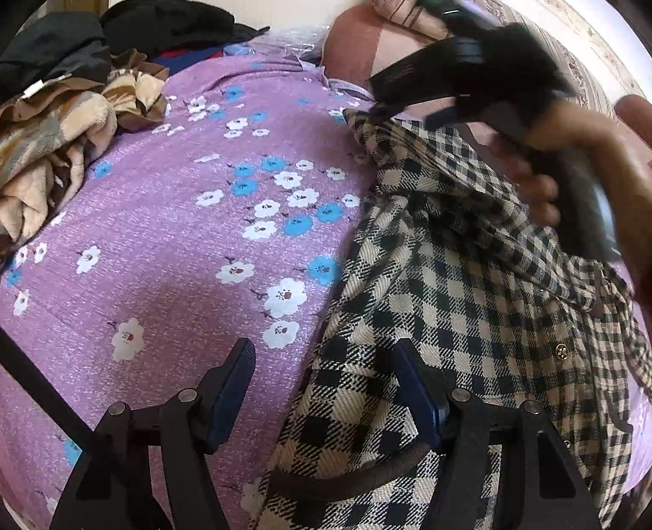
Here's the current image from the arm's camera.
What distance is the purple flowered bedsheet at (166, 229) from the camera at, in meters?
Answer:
roughly 0.163 m
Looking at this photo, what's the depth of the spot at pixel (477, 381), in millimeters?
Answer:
roughly 136 mm
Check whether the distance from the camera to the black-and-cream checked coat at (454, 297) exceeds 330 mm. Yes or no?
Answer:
no
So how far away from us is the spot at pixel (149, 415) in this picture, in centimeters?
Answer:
roughly 6.0 cm
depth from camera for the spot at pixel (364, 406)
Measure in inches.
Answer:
roughly 4.2 in
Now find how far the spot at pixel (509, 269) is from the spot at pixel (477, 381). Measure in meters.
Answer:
roughly 0.128 m
